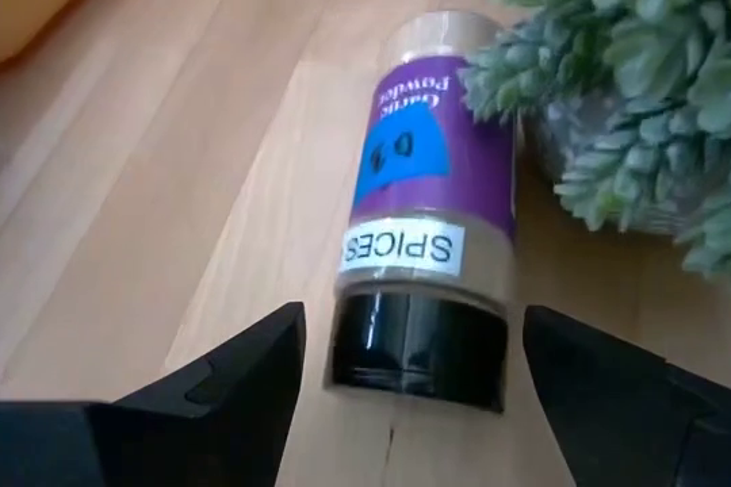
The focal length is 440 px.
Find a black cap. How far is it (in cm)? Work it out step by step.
Pixel: (418, 342)
Edge pixels: (335, 331), (503, 360)
Size in the image = sqrt((503 - 335)^2 + (360 - 331)^2) = 170 px
True size ≈ 3.9 cm
Depth = focal length * true size / size in the image = 440 * 3.9 / 170 = 10.1 cm
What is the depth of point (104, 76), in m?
0.19
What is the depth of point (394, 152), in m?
0.11
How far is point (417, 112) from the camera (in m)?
0.12
